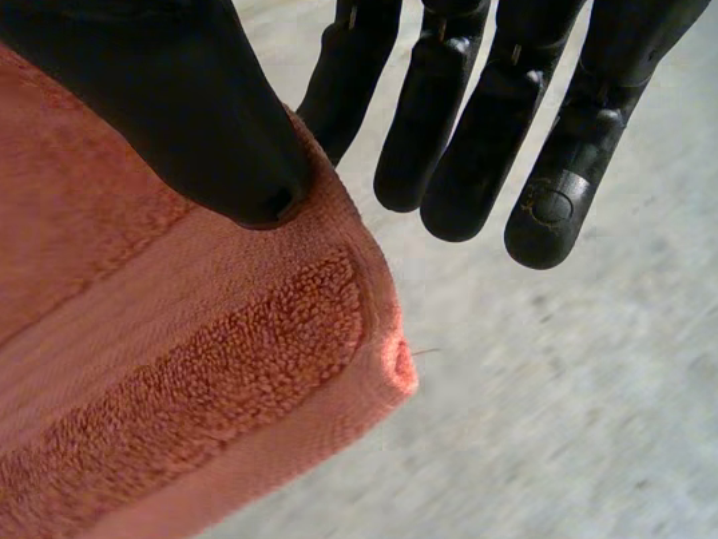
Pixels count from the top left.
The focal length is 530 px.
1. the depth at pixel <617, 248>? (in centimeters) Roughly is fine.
70
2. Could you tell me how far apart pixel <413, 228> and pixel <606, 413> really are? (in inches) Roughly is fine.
13
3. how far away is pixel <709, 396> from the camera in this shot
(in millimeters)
675
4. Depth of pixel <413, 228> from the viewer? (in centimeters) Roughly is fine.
61
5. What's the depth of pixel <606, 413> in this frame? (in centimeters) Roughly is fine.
63
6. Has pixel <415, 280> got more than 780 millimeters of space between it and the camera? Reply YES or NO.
NO
